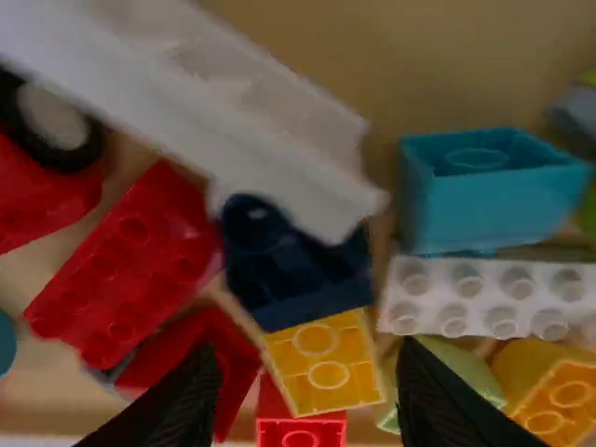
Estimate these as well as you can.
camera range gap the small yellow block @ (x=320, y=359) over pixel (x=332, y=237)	4 centimeters
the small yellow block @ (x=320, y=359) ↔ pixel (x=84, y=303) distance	7 centimeters
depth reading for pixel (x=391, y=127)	10 centimeters
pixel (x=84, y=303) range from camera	10 centimeters
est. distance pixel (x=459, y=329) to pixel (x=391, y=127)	7 centimeters
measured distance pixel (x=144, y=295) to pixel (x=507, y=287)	11 centimeters
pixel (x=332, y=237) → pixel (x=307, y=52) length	5 centimeters
